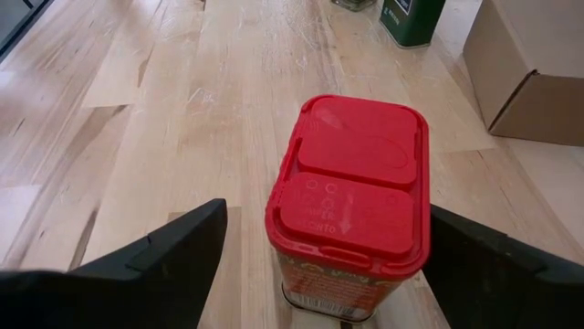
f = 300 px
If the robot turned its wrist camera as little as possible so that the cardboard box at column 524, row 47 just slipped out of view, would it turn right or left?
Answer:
left
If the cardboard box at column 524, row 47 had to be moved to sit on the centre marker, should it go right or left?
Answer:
left
